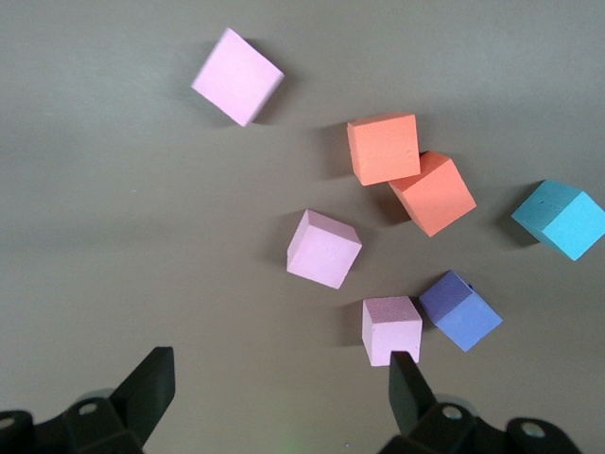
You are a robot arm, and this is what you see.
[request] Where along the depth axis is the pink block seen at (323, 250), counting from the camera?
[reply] 39.8 cm
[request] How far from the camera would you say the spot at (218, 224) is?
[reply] 44.5 cm
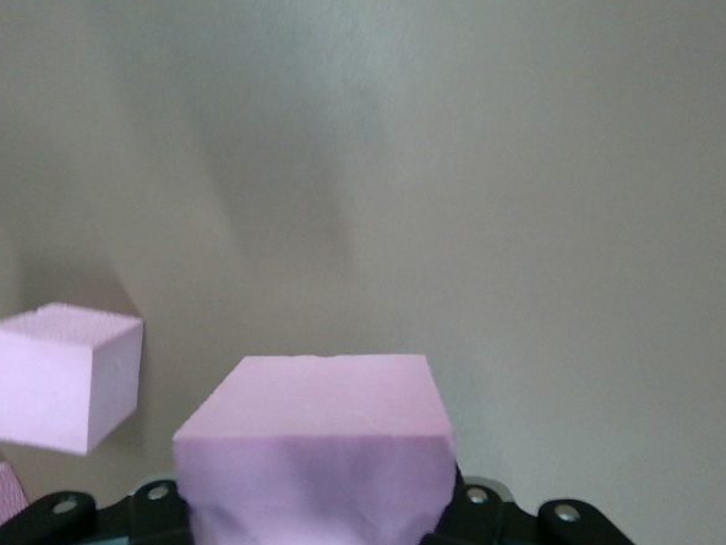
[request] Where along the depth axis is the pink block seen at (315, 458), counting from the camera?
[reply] 10.8 cm
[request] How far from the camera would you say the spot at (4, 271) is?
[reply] 30.3 cm
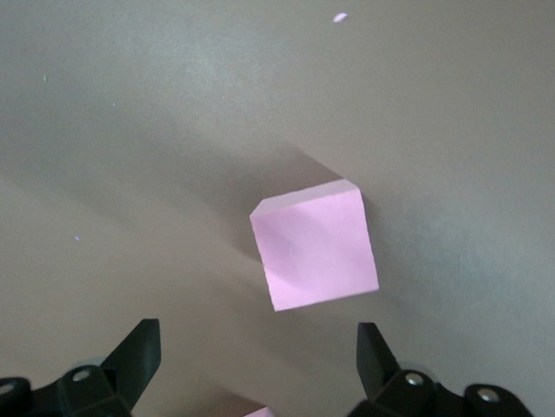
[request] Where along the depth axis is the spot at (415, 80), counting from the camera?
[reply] 22.5 cm
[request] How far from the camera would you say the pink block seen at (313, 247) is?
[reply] 18.8 cm
